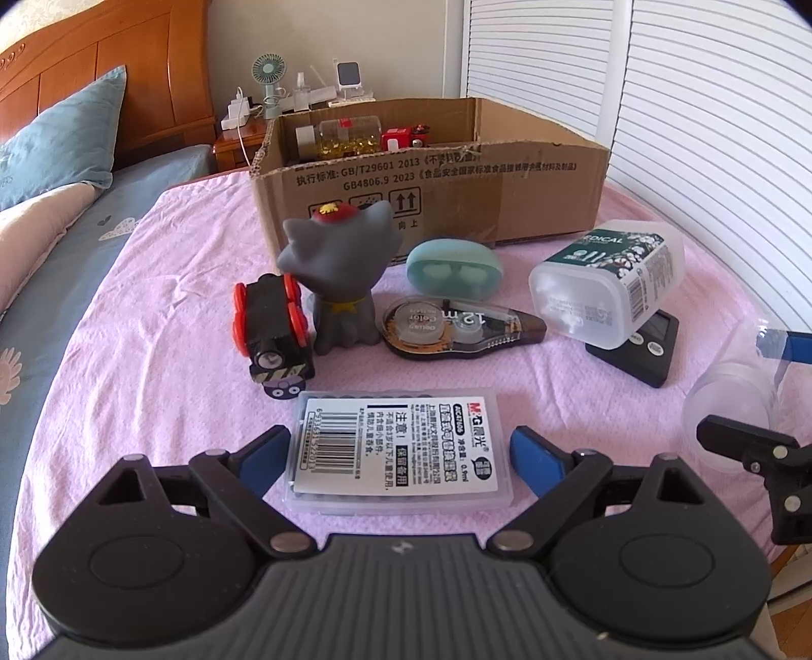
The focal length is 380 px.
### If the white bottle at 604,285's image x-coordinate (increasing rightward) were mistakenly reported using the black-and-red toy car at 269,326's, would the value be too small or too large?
too small

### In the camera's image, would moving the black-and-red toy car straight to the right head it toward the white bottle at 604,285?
yes

